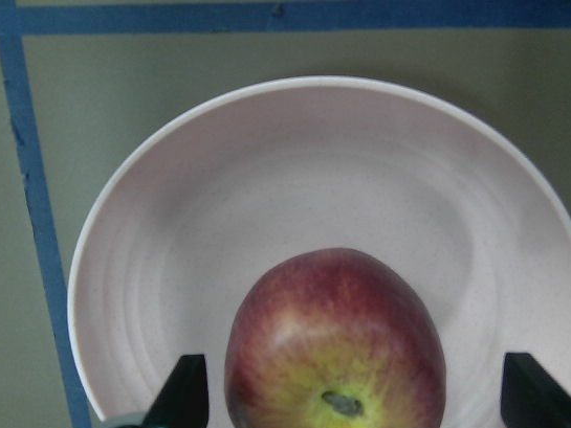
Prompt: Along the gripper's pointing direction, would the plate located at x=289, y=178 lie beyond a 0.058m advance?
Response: No

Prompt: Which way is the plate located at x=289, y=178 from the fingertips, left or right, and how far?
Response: Left by 2.3cm

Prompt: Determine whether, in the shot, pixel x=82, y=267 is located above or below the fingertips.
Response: Above

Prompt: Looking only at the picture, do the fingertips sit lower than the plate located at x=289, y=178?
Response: Yes

